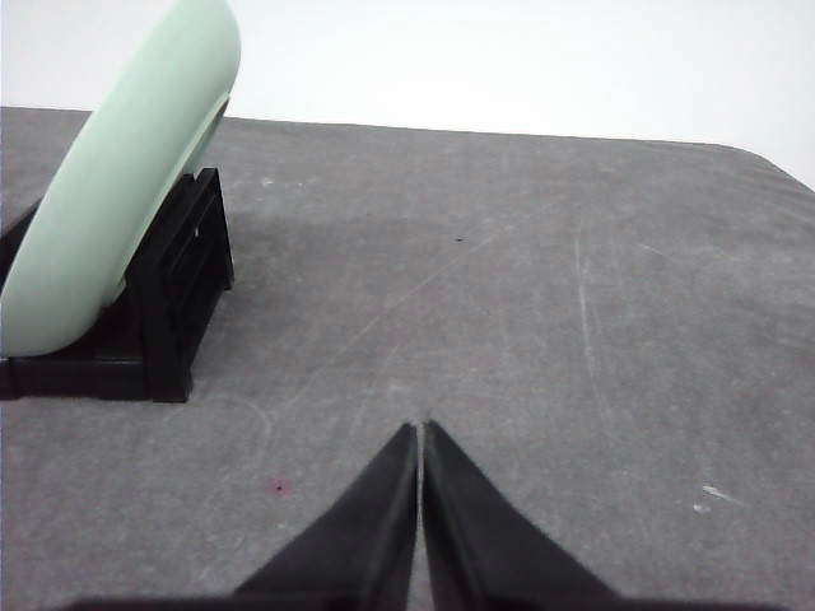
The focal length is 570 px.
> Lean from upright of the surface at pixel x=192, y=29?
15°
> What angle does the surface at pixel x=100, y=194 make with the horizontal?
87°
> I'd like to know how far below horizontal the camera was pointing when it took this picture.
34°
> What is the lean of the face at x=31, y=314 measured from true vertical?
24°
